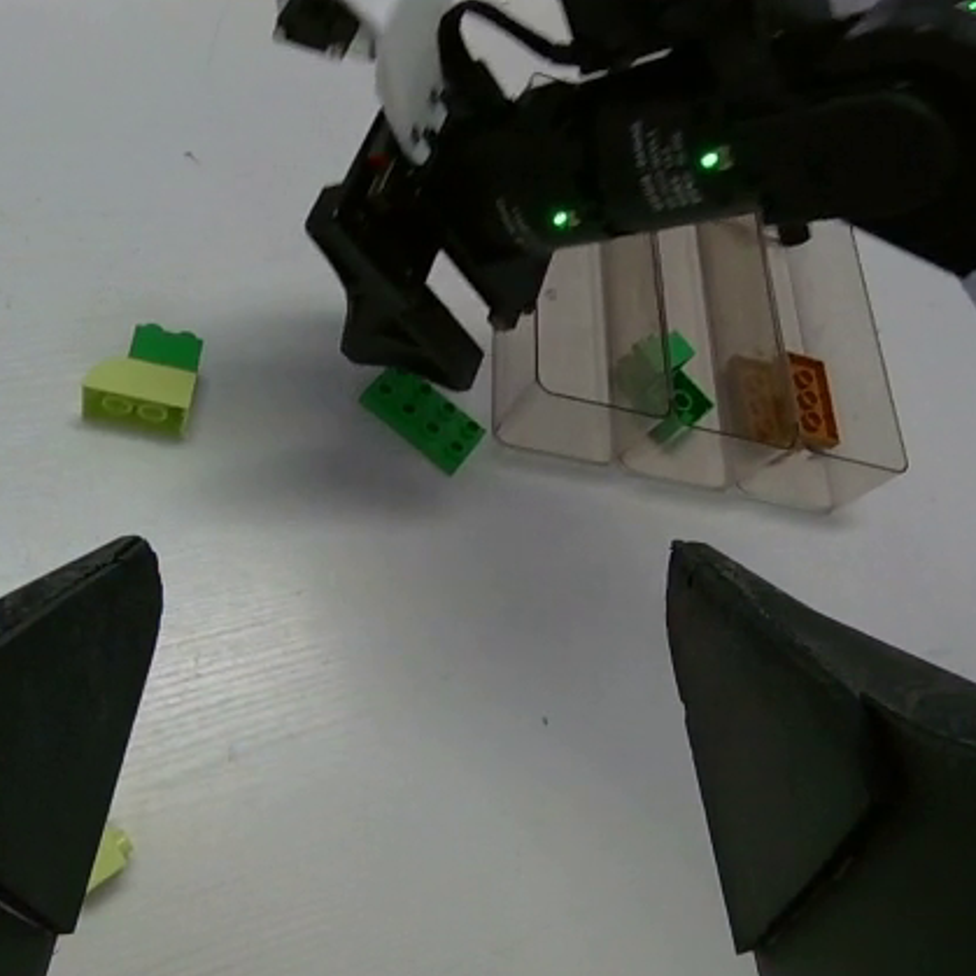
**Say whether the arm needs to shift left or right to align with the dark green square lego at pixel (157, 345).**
left

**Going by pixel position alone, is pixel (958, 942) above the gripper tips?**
no

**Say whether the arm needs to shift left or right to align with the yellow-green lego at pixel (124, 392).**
left

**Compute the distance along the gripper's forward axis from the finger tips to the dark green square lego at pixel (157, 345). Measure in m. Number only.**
0.227

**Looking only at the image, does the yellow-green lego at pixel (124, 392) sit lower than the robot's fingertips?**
no

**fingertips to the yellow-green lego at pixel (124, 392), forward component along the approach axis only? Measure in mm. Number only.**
199

